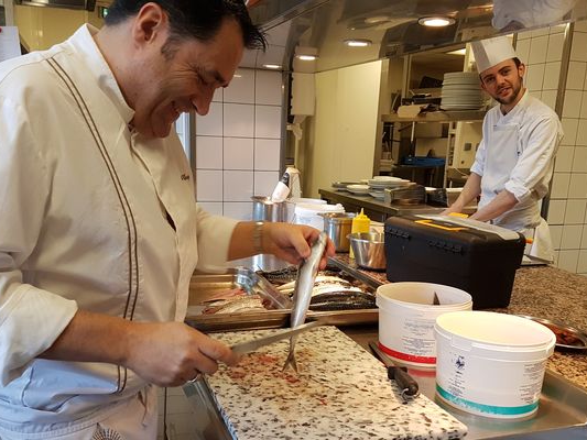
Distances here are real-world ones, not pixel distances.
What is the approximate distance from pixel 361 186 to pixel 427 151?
2.50 meters

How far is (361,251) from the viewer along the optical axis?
1681 mm

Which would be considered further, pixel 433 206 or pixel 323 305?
pixel 433 206

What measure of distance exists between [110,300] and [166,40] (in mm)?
435

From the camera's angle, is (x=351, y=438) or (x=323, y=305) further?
(x=323, y=305)

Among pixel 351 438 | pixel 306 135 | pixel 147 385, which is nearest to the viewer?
pixel 351 438

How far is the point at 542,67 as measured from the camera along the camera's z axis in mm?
3033

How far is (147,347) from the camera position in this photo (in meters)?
0.69

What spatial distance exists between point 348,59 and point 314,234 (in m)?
1.36

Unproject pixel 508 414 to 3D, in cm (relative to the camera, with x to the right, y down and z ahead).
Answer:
(36, 33, 86)

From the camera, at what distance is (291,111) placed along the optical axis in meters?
2.77

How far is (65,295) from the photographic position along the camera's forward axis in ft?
2.55

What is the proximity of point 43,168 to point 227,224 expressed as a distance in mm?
562

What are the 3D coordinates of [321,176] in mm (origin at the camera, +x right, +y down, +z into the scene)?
(251, -398, 4570)

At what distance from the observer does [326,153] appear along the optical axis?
4.52m

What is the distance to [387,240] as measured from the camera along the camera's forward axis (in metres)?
1.49

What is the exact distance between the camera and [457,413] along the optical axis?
2.87 feet

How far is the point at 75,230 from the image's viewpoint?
75 centimetres

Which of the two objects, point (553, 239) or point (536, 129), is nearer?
point (536, 129)

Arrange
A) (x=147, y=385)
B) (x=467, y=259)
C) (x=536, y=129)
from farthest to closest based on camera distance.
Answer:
1. (x=536, y=129)
2. (x=467, y=259)
3. (x=147, y=385)

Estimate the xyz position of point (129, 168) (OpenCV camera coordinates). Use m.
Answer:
(-0.28, -0.09, 0.83)

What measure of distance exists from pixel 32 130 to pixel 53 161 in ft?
0.17

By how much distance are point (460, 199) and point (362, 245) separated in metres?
1.33
